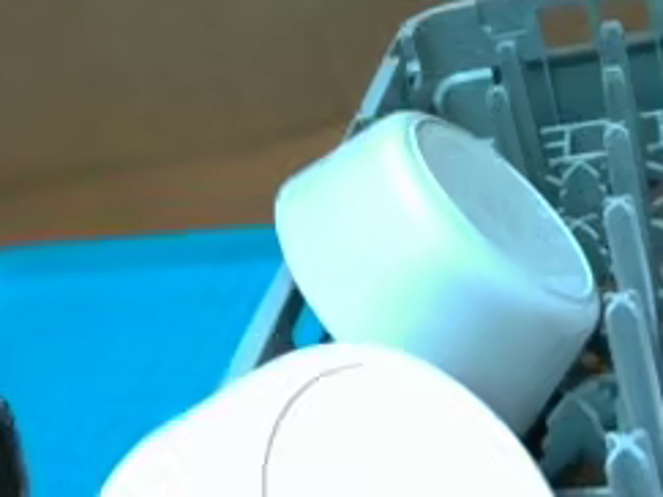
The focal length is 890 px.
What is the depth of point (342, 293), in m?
0.26
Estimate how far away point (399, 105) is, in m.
0.44
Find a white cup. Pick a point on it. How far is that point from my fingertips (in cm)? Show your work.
Where the fingertips would meet: pixel (441, 446), depth ~ 9.5 cm
White cup: pixel (429, 247), depth ~ 25.6 cm
Forward = object depth - fingertip depth = 25.6 - 9.5 = 16.1 cm
Right of the fingertips ~ -0.4 cm
Down from the fingertips ~ 0.1 cm
Distance = sqrt(forward**2 + right**2 + down**2) = sqrt(16.1**2 + (-0.4)**2 + 0.1**2) = 16.1 cm
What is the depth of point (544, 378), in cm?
27.5
